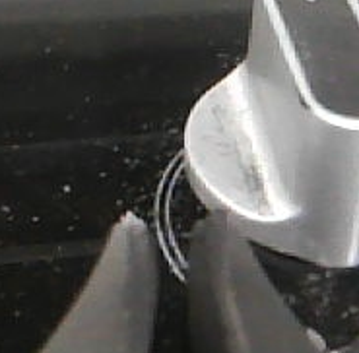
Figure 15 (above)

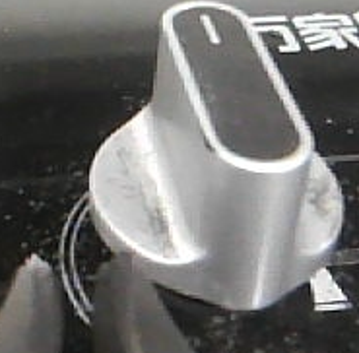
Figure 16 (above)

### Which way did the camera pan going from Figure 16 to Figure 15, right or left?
Left.

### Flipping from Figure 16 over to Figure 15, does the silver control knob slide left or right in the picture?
Right.

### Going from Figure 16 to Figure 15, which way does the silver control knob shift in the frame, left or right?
Right.

